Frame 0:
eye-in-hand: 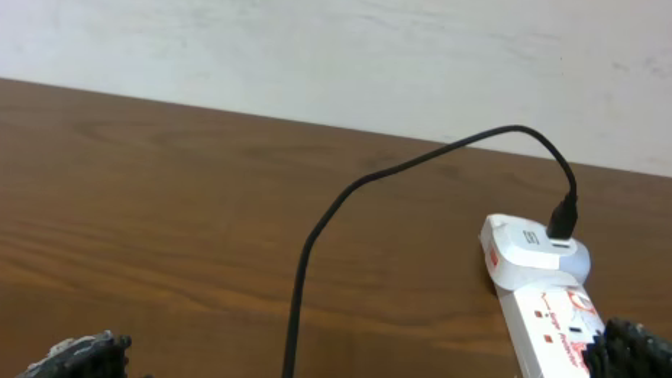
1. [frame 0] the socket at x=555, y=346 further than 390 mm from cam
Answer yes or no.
No
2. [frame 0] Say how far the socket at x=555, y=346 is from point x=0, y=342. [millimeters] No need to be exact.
338 mm
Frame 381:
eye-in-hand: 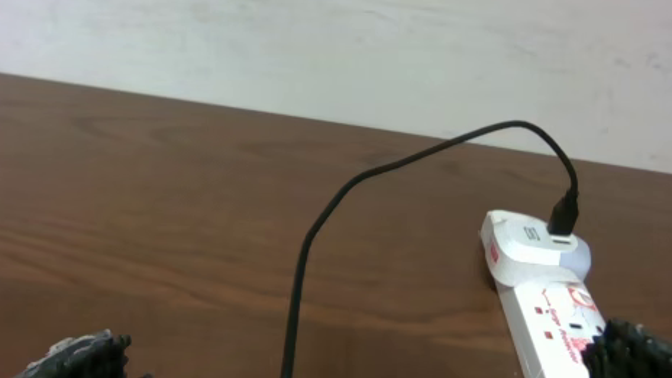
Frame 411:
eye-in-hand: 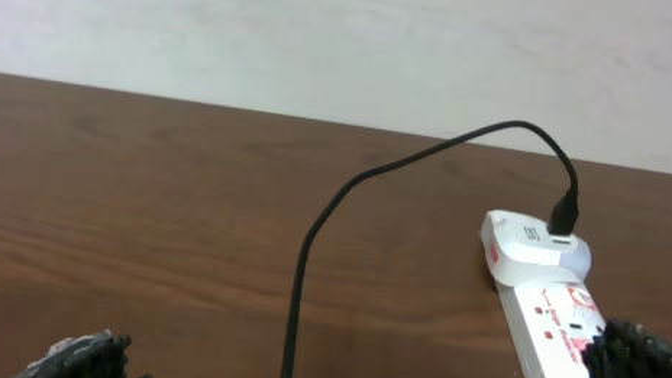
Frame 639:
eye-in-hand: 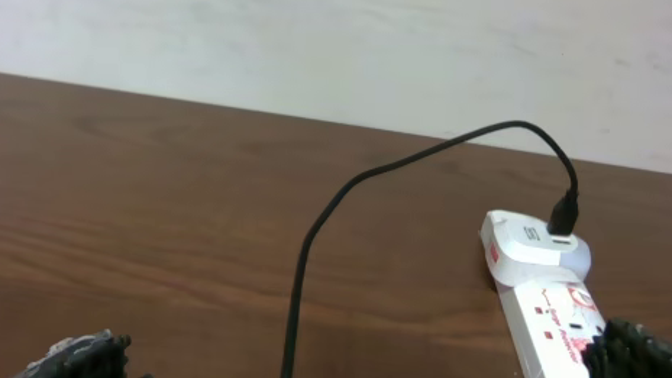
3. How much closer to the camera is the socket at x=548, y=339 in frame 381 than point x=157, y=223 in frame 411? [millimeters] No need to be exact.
97 mm
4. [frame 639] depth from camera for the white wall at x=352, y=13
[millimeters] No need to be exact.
544 mm
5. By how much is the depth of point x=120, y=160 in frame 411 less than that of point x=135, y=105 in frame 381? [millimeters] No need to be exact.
115 mm
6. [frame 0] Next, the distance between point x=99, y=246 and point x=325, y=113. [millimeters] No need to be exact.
326 mm
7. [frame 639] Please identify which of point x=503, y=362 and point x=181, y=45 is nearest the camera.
Point x=503, y=362
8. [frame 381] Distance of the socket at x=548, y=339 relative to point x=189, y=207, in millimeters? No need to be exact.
299 mm
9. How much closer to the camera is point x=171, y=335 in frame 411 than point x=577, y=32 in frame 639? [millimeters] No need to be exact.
237 mm
